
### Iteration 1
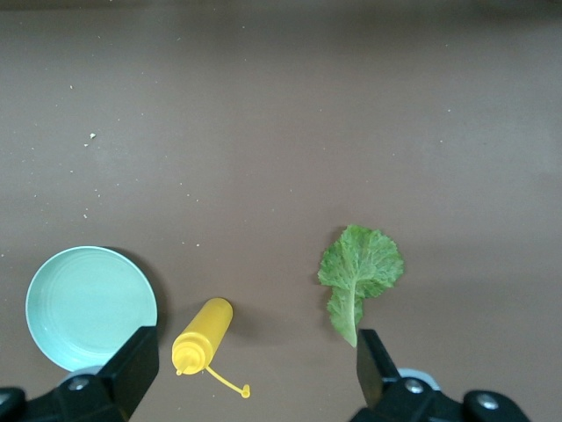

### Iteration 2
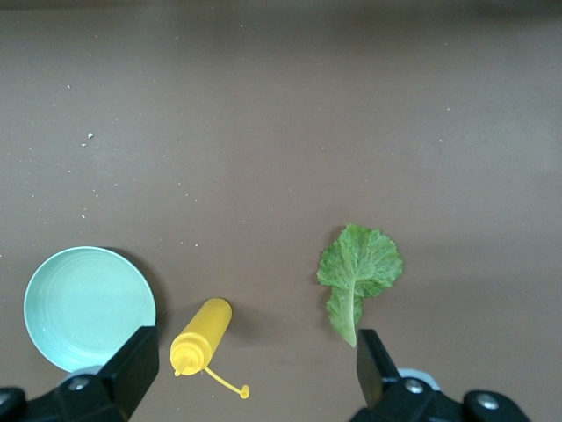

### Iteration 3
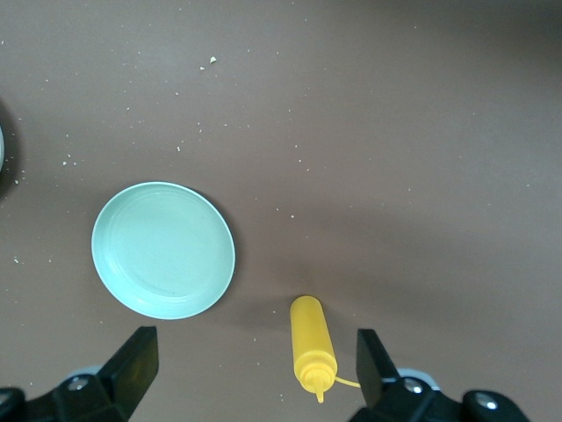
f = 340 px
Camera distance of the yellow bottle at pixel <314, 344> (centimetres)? Close to 38.1cm.
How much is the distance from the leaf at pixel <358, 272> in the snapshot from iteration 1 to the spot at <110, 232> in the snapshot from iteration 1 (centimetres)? Approximately 37.8cm.
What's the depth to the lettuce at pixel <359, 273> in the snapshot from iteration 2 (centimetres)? That's 49.3cm.
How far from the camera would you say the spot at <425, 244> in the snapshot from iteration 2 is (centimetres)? It's roughly 51.0cm from the lens.
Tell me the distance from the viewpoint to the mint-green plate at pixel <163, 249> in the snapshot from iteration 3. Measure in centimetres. It's 48.5cm away.
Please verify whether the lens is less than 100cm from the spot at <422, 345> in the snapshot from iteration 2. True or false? True.
